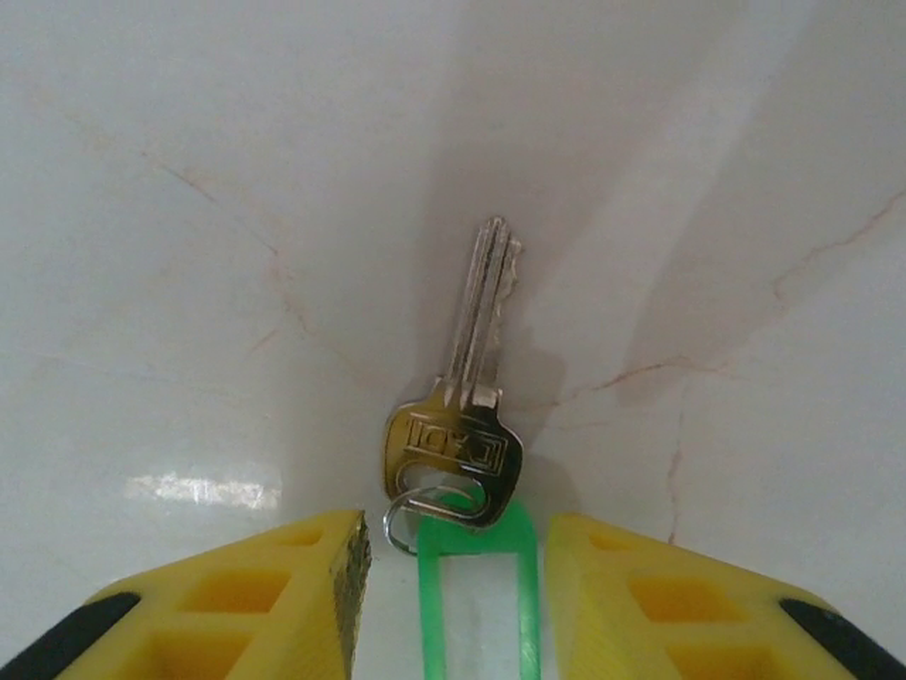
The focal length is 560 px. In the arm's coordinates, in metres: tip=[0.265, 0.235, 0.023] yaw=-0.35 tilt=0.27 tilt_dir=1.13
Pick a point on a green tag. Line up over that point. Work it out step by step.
Green tag: at (477, 597)
Spot straight below the gripper: (457, 525)
Error right in the picture: about 0.004 m
Error up in the picture: about -0.018 m
Picture right, in the arm's axes = (cos(yaw), sin(yaw)) = (cos(-0.35), sin(-0.35)) = (0.939, -0.343)
Picture up, in the arm's axes = (-sin(yaw), cos(yaw)) = (0.343, 0.939)
Move = error right * picture right + error up * picture up = 0.004 * (0.939, -0.343) + (-0.018) * (0.343, 0.939) = (-0.002, -0.018) m
Goal = tip + move = (0.265, 0.235) + (-0.002, -0.018) = (0.263, 0.217) m
Distance to move = sqrt((-0.002)^2 + (-0.018)^2) = 0.018 m
Lined up to begin with (within 0.02 m)? 0.018 < 0.02, so yes
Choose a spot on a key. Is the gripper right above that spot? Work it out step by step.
Key: at (460, 411)
Spot straight below the gripper: (457, 525)
Error right in the picture: about 0.001 m
Error up in the picture: about 0.021 m
Picture right, in the arm's axes = (cos(yaw), sin(yaw)) = (cos(-0.35), sin(-0.35)) = (0.939, -0.343)
Picture up, in the arm's axes = (-sin(yaw), cos(yaw)) = (0.343, 0.939)
Move = error right * picture right + error up * picture up = 0.001 * (0.939, -0.343) + 0.021 * (0.343, 0.939) = (0.008, 0.019) m
Goal = tip + move = (0.265, 0.235) + (0.008, 0.019) = (0.273, 0.254) m
Distance to move = sqrt(0.008^2 + 0.019^2) = 0.021 m
Lined up (within 0.02 m)? 0.021 >= 0.02, so no
